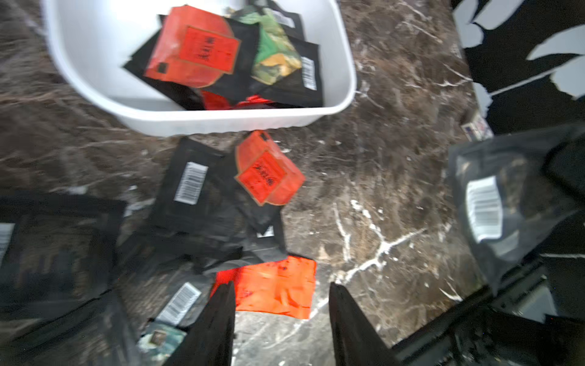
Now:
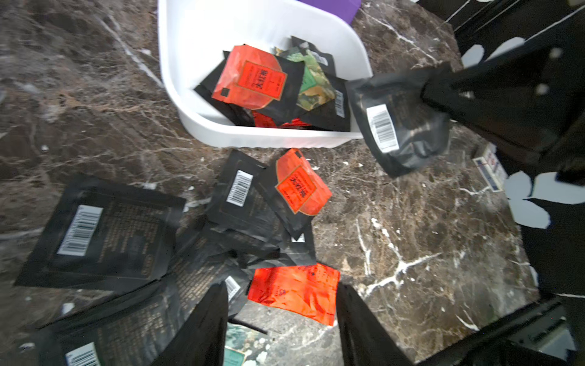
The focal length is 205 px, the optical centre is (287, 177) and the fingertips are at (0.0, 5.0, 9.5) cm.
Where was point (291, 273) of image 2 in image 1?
[258, 271]
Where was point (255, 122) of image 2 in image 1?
[205, 103]
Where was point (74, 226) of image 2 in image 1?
out of view
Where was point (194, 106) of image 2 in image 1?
[125, 90]
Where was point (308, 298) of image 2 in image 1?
[279, 295]
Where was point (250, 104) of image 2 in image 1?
[195, 81]
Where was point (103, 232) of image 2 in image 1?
[18, 253]
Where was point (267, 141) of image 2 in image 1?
[221, 126]
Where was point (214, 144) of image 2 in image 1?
[156, 134]
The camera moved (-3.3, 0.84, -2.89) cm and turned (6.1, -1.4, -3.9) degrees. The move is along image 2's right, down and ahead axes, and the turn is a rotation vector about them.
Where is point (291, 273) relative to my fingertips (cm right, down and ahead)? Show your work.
Match in image 1: (258, 271)
Lens distortion: small
Corrected for the turn = (258, 271) rotated by (-6.1, 1.4, 3.9) degrees = (254, 296)
Parallax in x = 254 - 291 = -37 px
Pixels from centre = 254 - 287 = -33 px
Depth = (focal length × move right - pixels from centre × move ahead) / parallax = (205 × (-3.3) - (-33) × (-2.89)) / (-37) = (-676.5 - 95.37) / (-37) = -771.87 / (-37) = 20.9 cm
Right of the camera ≈ 0.5 cm
Down from the camera ≈ 9.1 cm
Offset = (right, down, depth) - fingertips = (0.5, 9.1, 20.9) - (0.0, 5.0, 9.5) = (0.5, 4.1, 11.4) cm
Between the fingers? no
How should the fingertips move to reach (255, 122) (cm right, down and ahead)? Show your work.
Match in image 1: (205, 103)
Lens distortion: small
Corrected for the turn = (205, 103) rotated by (-6.1, 1.4, 3.9) degrees = (218, 122)
Parallax in x = 218 - 255 = -37 px
Pixels from centre = 218 - 287 = -69 px
Depth = (focal length × move right - pixels from centre × move ahead) / parallax = (205 × (-3.3) - (-69) × (-2.89)) / (-37) = (-676.5 - 199.41) / (-37) = -875.91 / (-37) = 23.7 cm
Right of the camera ≈ -3.7 cm
Down from the camera ≈ -5.9 cm
Offset = (right, down, depth) - fingertips = (-3.7, -5.9, 23.7) - (0.0, 5.0, 9.5) = (-3.7, -10.9, 14.2) cm
Between the fingers? no
